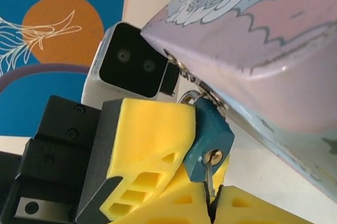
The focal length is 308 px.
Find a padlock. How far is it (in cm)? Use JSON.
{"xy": [207, 138], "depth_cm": 11.0}
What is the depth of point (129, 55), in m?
0.19
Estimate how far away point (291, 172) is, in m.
0.25
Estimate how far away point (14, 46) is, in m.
0.61
